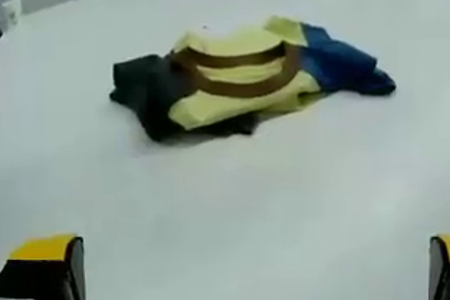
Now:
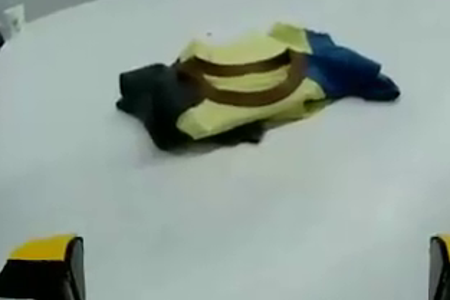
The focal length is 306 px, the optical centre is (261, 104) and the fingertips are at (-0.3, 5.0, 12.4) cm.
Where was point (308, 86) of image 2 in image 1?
[302, 79]
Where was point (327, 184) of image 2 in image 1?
[321, 177]
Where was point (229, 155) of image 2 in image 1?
[222, 147]
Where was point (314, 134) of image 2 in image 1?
[309, 127]
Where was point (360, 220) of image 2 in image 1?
[355, 215]
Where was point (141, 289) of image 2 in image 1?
[134, 282]
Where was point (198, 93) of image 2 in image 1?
[191, 84]
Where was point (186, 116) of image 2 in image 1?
[178, 107]
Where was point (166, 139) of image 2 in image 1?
[158, 130]
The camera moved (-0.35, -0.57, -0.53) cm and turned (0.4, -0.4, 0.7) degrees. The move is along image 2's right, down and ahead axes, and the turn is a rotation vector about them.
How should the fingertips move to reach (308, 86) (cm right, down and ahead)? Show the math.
In image 1: (302, 79)
Lens distortion: small
With the camera's turn undone = (302, 79) rotated by (-0.4, 0.4, -0.7) degrees = (304, 81)
Shift in y = 81 - 86 = -5 px, too small to triangulate
Estimated depth ≈ 33.5 cm
Right of the camera = (x - centre x) × depth / focal length = (308 - 261) × 33.5 / 306 = 5.1 cm
Down from the camera = (y - centre y) × depth / focal length = (86 - 104) × 33.5 / 306 = -2.0 cm
Offset = (right, down, depth) - fingertips = (5.1, -2.0, 33.5) - (-0.3, 5.0, 12.4) = (5.4, -7.0, 21.1) cm
Would closing now pinch that exact spot? no
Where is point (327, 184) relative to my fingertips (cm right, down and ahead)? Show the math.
In image 1: (321, 177)
Lens distortion: small
With the camera's turn undone = (321, 177) rotated by (-0.4, 0.4, -0.7) degrees = (324, 179)
Shift in y = 179 - 184 = -5 px, too small to triangulate
Estimated depth ≈ 25.5 cm
Right of the camera ≈ 5.7 cm
Down from the camera ≈ 6.9 cm
Offset = (right, down, depth) - fingertips = (5.7, 6.9, 25.5) - (-0.3, 5.0, 12.4) = (6.0, 1.9, 13.1) cm
Would closing now pinch that exact spot? no
